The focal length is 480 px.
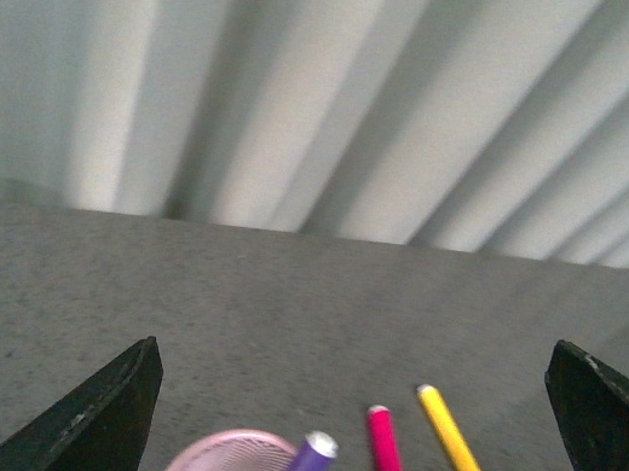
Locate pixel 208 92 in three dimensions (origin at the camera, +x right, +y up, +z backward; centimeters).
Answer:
(-9.0, 12.1, -41.4)

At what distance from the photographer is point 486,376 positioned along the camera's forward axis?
0.535 m

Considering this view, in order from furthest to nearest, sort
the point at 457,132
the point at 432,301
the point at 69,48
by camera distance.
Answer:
1. the point at 432,301
2. the point at 457,132
3. the point at 69,48

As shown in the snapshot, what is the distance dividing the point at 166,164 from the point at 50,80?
0.362 ft

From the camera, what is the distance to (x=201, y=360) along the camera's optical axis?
373 mm

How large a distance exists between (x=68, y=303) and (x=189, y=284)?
0.335 ft

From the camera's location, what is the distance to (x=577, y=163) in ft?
2.119

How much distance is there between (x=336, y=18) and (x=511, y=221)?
44.4cm

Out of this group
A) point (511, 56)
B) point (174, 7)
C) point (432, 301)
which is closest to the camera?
point (174, 7)

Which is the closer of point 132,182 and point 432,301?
point 132,182

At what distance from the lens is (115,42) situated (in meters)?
0.352

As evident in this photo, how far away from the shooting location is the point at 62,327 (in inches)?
13.34

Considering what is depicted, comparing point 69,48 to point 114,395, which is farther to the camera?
point 69,48

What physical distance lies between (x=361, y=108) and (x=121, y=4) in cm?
21.8

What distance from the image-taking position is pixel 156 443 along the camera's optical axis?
30.8 centimetres

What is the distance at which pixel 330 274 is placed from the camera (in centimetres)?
53.7

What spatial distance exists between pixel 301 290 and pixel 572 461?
40.7 centimetres

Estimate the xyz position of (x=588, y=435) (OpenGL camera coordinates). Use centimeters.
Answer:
(5.0, -3.6, -8.6)

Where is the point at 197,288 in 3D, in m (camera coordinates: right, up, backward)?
(-0.104, -0.047, -0.429)

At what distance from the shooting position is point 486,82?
1.629 feet

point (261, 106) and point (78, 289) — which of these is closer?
point (78, 289)

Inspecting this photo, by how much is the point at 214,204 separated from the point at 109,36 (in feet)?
0.646

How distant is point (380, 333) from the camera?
1.647ft
